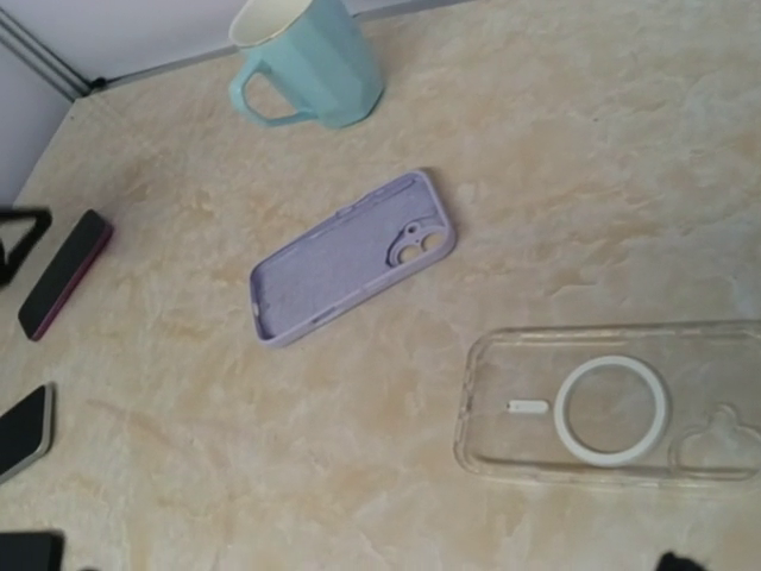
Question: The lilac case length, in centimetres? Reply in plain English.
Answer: It measures roughly 15.3 cm.

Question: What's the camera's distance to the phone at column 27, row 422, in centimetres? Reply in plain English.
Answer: About 50.0 cm from the camera.

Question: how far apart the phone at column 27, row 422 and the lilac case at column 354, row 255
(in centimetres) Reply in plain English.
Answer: Looks like 34.8 cm.

